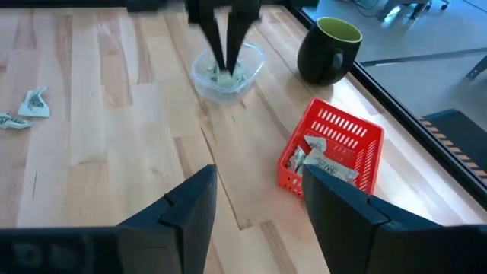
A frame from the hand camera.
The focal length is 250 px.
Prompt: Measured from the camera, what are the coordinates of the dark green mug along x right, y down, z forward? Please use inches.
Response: 5.8, -5.7, 16.6

